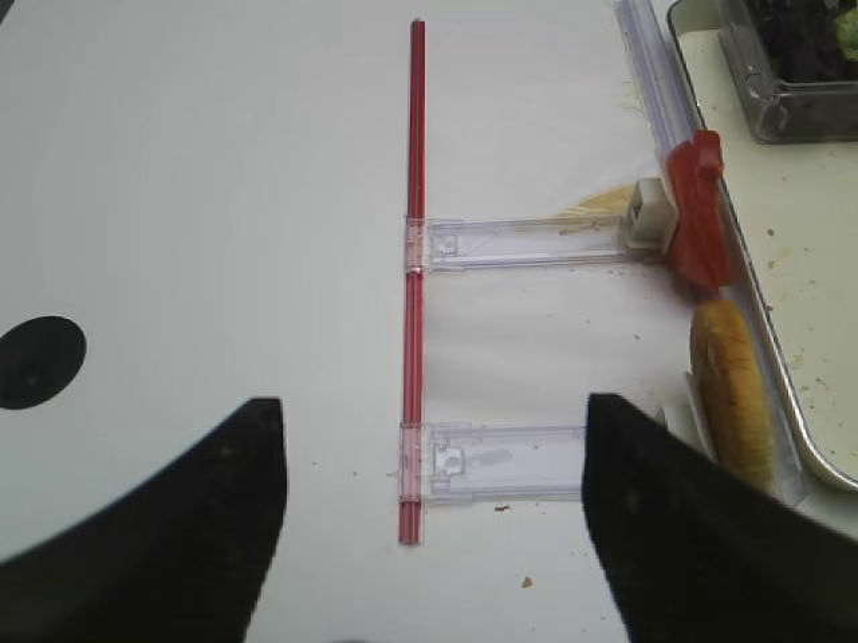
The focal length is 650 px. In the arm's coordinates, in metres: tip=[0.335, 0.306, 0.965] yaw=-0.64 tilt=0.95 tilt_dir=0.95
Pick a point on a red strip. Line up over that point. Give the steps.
Red strip: at (416, 304)
Going straight down, the gripper lands at: (446, 607)
Error right in the image ≈ -0.014 m
Error up in the image ≈ 0.161 m
Image right, in the arm's axes = (cos(yaw), sin(yaw)) = (cos(-0.64), sin(-0.64)) = (0.802, -0.597)
Image up, in the arm's axes = (-sin(yaw), cos(yaw)) = (0.597, 0.802)
Move = error right × image right + error up × image up = -0.014 × (0.802, -0.597) + 0.161 × (0.597, 0.802) = (0.085, 0.137) m
Goal = tip + move = (0.335, 0.306) + (0.085, 0.137) = (0.420, 0.443) m
Length of the move = √(0.085² + 0.137²) = 0.161 m
Lined up before the move (within 0.02 m)? 0.161 ≥ 0.02, so no
